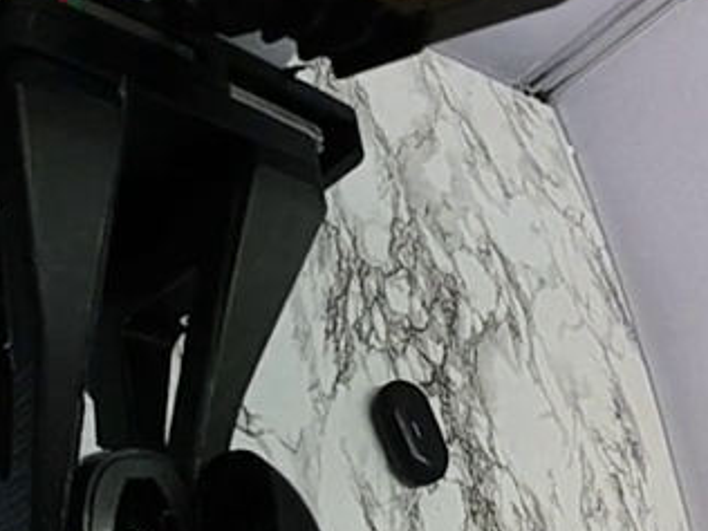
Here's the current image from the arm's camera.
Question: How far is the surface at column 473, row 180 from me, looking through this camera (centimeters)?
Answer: 67.6 cm

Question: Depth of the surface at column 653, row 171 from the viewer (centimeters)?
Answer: 79.5 cm

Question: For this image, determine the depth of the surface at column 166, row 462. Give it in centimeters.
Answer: 11.7 cm

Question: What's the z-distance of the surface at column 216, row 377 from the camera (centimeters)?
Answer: 12.8 cm

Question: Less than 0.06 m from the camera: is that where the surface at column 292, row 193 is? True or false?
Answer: false

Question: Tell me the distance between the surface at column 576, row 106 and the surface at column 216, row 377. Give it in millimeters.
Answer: 839 mm

